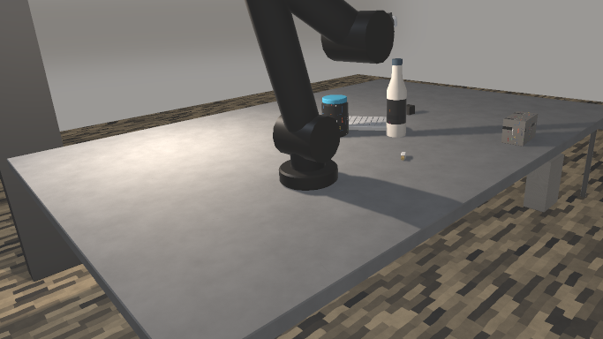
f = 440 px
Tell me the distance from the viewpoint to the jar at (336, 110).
Along the camera's viewing axis, the jar at (336, 110) is 130 centimeters out.
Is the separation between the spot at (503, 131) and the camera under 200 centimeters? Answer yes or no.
yes
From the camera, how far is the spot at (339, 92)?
The spot at (339, 92) has a depth from the camera of 202 centimeters.
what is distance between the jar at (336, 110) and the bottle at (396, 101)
The direct distance between the jar at (336, 110) and the bottle at (396, 101) works out to 18 centimeters.
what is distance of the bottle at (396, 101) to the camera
The bottle at (396, 101) lies at roughly 127 centimeters from the camera.
